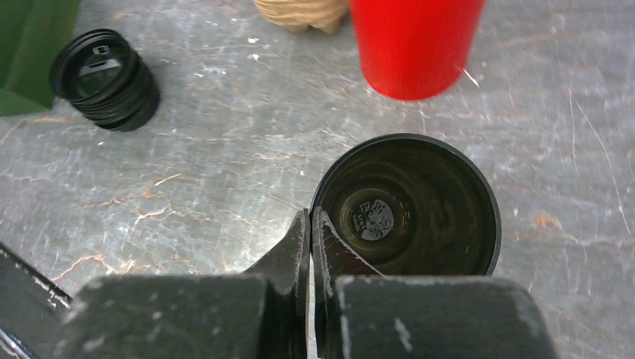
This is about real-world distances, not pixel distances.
Input: What distance separates the spot at (46, 95) from the spot at (132, 188)?
Output: It comes to 21.1 cm.
Input: What's the camera-distance offset of the spot at (46, 95) beyond the spot at (132, 188)?
Output: About 6.7 cm further away.
Input: Give me the depth of the spot at (573, 301).
Output: Somewhere near 24.1 cm.
